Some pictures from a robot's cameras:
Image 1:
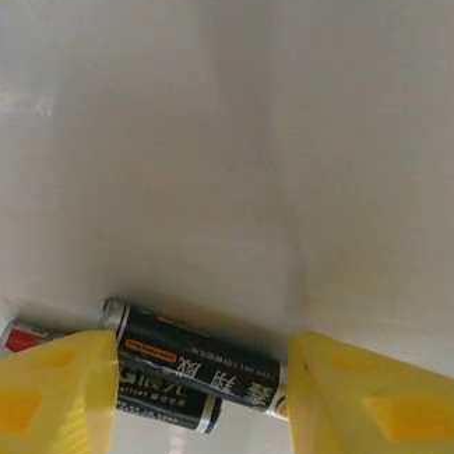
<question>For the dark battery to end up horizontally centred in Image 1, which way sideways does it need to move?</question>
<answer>Right</answer>
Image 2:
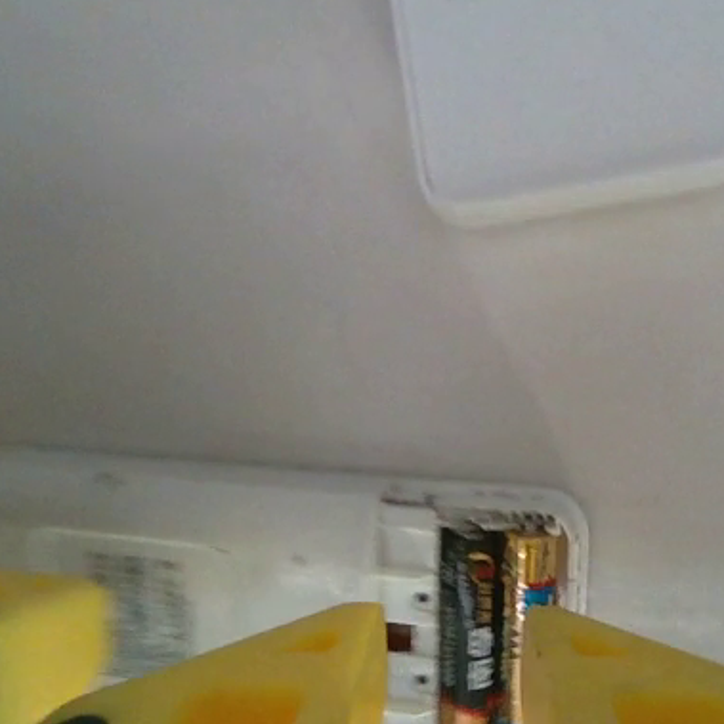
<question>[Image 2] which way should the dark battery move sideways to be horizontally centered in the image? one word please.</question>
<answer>Left</answer>
